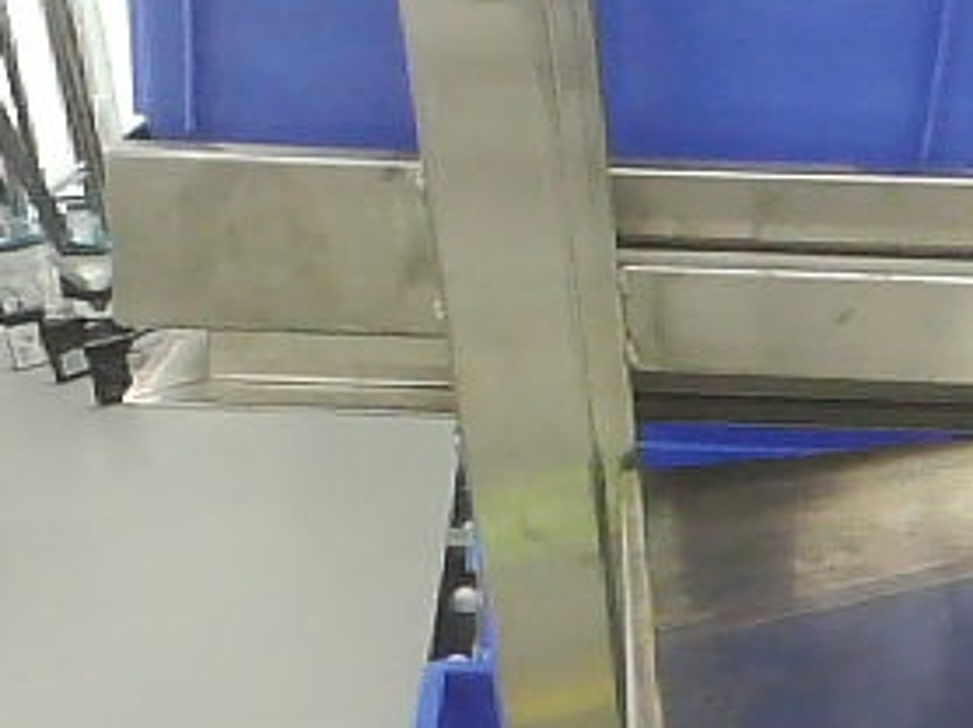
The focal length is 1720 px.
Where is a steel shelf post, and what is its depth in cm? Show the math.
Pixel: (526, 327)
Edges: (444, 318), (618, 294)
Size in pixels = √((618 - 444)² + (318 - 294)²) = 176 px
Actual size ≈ 6.2 cm
Depth = focal length · actual size / size in pixels = 1720 · 6.2 / 176 = 60.6 cm
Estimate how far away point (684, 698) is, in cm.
46.8
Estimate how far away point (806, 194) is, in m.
0.64
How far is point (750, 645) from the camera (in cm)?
49.0
